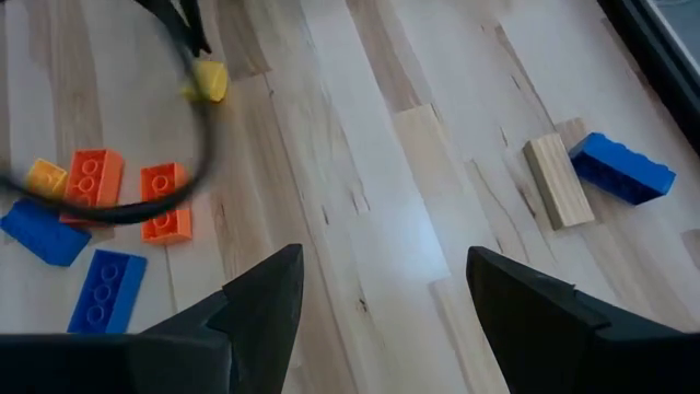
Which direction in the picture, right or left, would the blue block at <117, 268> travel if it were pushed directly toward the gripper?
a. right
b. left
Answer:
a.
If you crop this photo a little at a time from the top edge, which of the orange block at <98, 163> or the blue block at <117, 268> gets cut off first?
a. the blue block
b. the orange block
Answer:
b.
